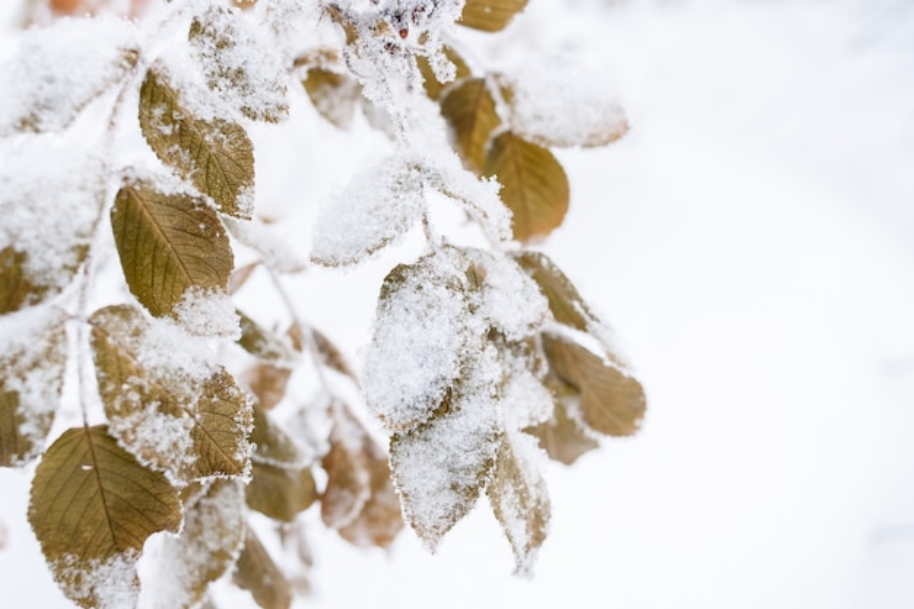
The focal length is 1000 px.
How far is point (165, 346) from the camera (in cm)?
17.7
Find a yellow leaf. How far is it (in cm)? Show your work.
Position in the image: (168, 405)
Edges: (89, 320), (243, 476)
Apparent size = √((243 − 89)² + (476 − 320)²) = 219 px
True size ≈ 3.8 cm
Depth = focal length × true size / apparent size = 1000 × 3.8 / 219 = 17.4 cm
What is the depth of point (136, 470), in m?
0.178
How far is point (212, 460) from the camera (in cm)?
17.5
